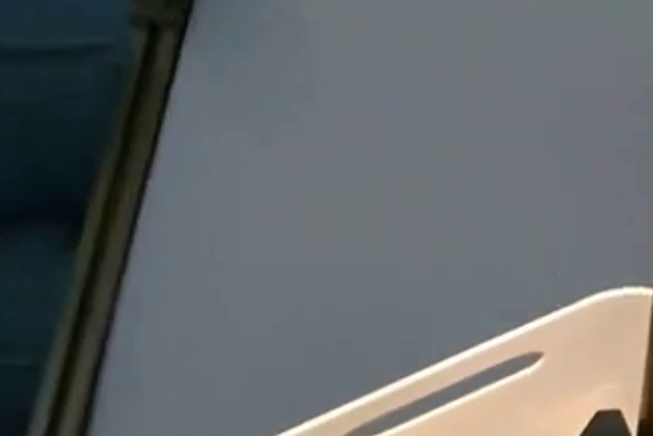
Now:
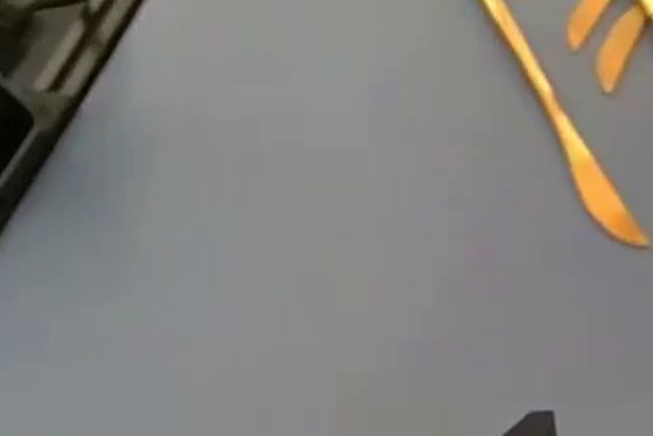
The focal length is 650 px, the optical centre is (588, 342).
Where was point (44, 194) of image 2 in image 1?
out of view
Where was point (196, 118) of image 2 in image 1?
out of view
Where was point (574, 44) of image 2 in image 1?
out of view
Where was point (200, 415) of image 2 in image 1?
[414, 150]
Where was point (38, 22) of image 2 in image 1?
out of view
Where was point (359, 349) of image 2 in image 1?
[554, 71]
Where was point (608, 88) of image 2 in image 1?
out of view
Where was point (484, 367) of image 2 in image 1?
out of view
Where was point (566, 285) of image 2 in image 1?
out of view
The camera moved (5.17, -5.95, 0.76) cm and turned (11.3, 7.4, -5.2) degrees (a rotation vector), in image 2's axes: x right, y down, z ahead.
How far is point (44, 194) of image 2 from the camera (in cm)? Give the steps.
In image 1: out of view, so can't triangulate
Depth by eye ≈ 27.4 cm
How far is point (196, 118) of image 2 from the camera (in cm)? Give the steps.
In image 1: out of view, so can't triangulate
Depth by eye ≈ 29.3 cm
